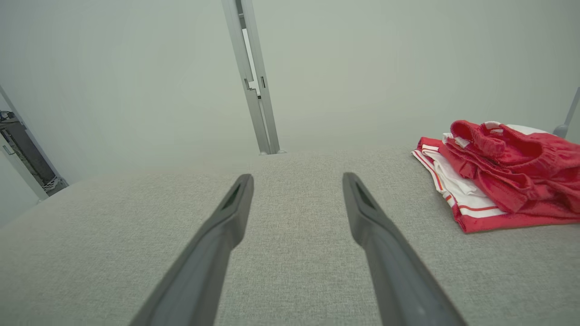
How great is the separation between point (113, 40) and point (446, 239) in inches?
38.85

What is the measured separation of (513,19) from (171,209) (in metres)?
0.943

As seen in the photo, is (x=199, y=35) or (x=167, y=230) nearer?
(x=167, y=230)

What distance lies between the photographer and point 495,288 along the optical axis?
18.8 centimetres

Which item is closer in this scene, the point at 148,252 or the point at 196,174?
the point at 148,252

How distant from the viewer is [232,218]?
0.084 metres

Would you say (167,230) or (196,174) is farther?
(196,174)

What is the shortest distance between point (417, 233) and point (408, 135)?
1.924 feet

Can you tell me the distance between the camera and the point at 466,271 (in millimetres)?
205

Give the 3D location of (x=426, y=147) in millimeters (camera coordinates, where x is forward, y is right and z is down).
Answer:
(383, 237, -25)

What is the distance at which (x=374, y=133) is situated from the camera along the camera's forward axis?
757 millimetres

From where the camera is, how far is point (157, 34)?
67.4cm

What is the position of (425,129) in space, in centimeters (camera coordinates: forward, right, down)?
(73.3, 44.9, -10.7)

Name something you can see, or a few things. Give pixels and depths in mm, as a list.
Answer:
- garment (507,176): 237 mm
- post (253,81): 720 mm

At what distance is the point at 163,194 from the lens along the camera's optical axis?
40.2 cm

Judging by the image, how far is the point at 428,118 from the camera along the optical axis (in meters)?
0.715

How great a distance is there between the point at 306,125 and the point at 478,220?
58.1 centimetres

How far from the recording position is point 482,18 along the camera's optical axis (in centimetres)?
57.3
